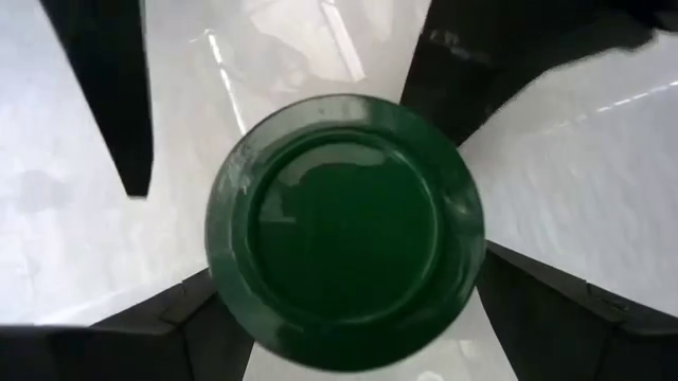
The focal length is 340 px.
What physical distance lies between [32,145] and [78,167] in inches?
1.08

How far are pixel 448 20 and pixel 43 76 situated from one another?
19.9 centimetres

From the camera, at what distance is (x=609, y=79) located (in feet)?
0.544

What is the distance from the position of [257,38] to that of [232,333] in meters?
0.148

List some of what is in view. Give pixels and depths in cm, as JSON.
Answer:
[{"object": "lid", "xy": [344, 229], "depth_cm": 6.5}]

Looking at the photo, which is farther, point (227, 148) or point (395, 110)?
point (227, 148)

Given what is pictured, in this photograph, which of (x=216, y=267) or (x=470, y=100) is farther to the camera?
(x=470, y=100)

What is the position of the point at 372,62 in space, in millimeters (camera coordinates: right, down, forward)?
(15, -65, 170)

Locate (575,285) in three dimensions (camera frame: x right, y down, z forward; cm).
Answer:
(5.1, 2.0, 7.4)

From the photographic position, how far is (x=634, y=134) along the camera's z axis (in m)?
0.162

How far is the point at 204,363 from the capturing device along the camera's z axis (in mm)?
65

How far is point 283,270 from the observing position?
0.212 feet

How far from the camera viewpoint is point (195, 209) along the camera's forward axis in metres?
0.163

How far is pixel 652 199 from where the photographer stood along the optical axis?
158 millimetres

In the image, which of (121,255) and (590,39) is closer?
(590,39)

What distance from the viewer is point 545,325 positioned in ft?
0.242

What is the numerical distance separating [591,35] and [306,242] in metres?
0.081

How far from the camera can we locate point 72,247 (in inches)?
6.36
